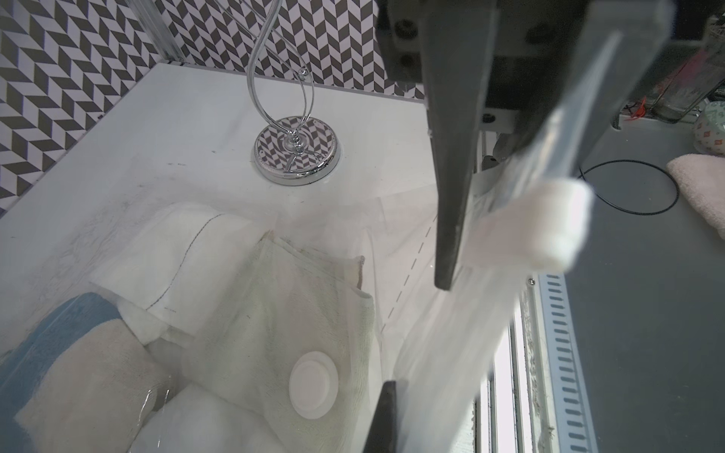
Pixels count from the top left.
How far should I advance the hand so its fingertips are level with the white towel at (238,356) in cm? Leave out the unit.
13.2
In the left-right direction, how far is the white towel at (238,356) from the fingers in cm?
left by 15.6
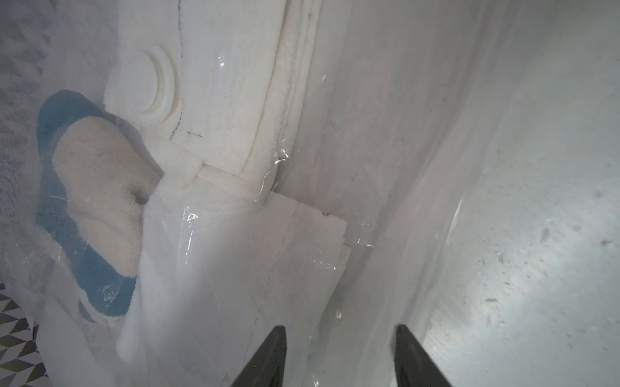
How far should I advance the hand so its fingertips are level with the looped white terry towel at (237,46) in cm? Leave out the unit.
8.4
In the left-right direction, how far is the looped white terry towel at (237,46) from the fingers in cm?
left by 4.9
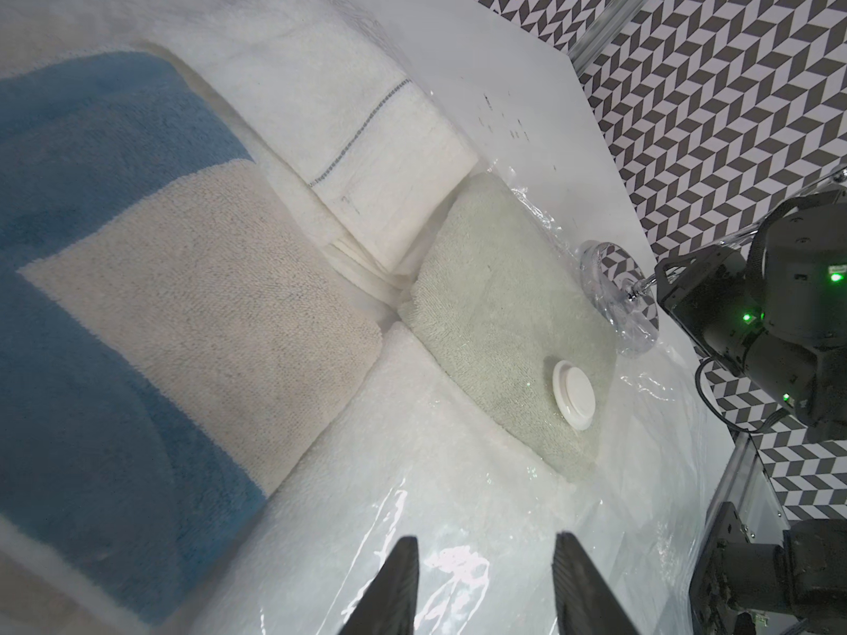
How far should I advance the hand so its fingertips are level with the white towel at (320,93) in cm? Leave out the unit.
19.9
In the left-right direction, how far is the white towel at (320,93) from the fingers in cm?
left by 8.8
